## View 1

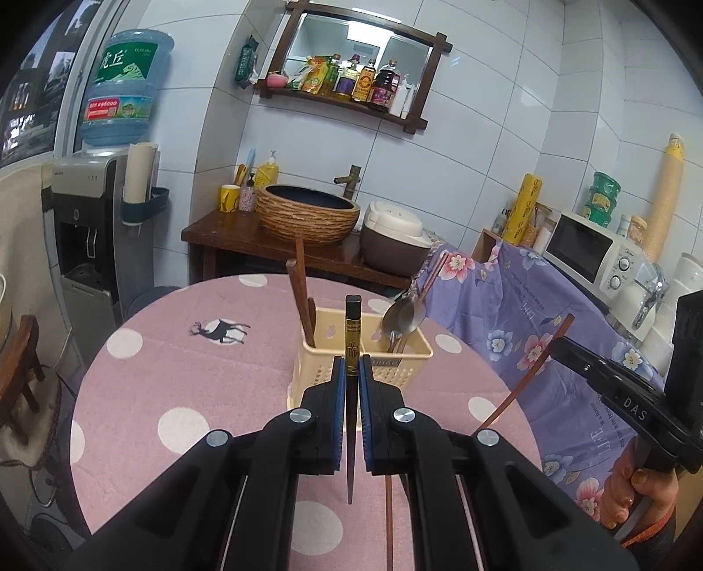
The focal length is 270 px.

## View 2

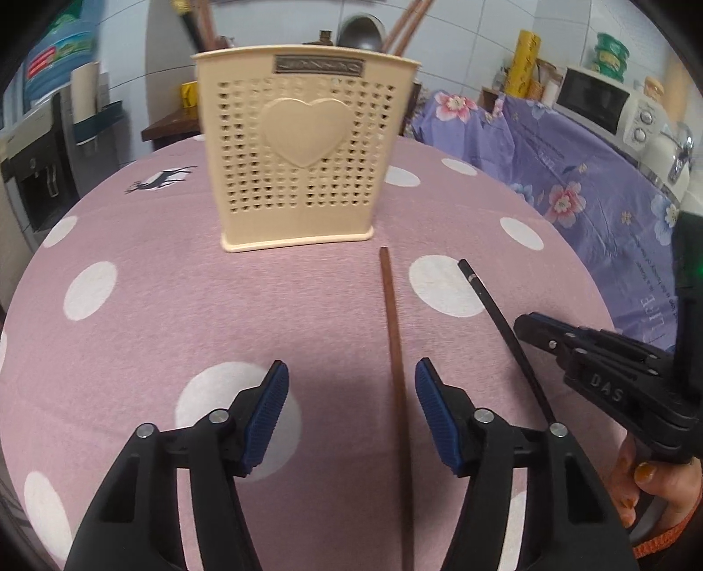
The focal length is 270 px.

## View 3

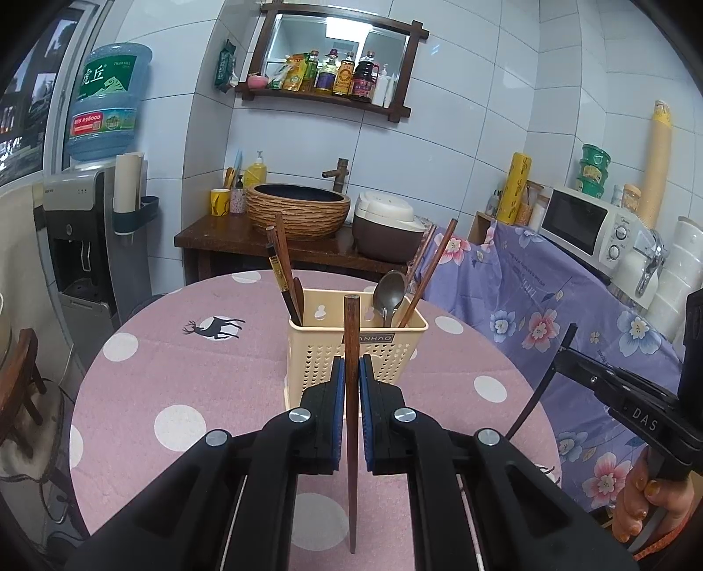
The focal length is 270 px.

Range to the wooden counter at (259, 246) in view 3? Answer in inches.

roughly 31.2 inches

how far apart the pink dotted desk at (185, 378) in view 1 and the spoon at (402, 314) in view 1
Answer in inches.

roughly 12.4 inches

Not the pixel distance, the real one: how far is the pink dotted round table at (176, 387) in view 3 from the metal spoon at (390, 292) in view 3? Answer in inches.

roughly 12.2 inches

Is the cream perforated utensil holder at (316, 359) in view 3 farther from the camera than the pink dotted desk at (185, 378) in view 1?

nope

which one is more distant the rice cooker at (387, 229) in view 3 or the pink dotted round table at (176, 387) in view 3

the rice cooker

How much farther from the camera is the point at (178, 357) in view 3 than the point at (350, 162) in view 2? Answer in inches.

6.6 inches

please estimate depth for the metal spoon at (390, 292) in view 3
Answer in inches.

roughly 11.6 inches

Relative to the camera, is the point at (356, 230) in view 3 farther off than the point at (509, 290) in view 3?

nope

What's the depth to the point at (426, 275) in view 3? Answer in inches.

roughly 11.7 inches

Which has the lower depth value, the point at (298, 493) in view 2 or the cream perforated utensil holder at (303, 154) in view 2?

the point at (298, 493) in view 2

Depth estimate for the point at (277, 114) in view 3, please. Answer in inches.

roughly 37.9 inches

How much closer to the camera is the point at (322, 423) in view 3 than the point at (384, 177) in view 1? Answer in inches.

42.2 inches

